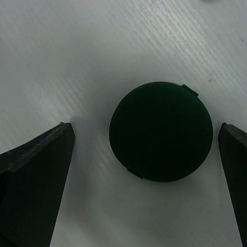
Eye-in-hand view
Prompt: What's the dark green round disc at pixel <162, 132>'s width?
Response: 52 mm.

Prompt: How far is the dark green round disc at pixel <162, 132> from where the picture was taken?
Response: 143 mm.

